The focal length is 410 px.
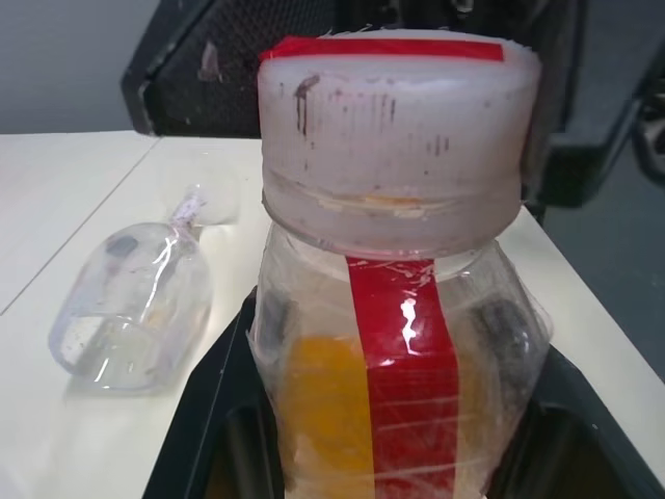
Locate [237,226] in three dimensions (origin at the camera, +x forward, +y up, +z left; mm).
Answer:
(346, 23, 81)

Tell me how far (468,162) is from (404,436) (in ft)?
0.13

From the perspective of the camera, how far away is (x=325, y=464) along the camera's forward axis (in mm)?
62

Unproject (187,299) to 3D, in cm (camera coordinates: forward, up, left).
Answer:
(23.1, -2.6, 8.2)

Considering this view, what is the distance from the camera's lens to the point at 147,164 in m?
0.46

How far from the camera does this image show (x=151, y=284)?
0.21 metres

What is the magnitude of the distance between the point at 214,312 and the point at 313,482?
214 mm

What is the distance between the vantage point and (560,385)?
0.06 meters

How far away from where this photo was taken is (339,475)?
0.06 metres

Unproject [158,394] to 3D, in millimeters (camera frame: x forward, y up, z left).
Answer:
(217, -75, 93)

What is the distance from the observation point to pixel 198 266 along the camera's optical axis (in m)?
0.25

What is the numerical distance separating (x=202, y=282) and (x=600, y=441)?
227mm

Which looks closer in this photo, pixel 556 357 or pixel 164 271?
pixel 556 357

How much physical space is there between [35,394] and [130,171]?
288 millimetres

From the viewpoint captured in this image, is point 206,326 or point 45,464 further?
point 206,326

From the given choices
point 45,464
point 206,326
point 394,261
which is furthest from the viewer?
point 206,326

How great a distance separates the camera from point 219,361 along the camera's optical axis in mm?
66

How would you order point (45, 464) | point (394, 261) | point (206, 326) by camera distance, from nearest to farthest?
point (394, 261), point (45, 464), point (206, 326)

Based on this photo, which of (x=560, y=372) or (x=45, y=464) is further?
(x=45, y=464)

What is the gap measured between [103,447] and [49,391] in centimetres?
5.4

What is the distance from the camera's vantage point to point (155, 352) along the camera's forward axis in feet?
0.69

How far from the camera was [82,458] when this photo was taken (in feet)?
0.62

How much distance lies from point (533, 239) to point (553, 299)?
7.1 centimetres
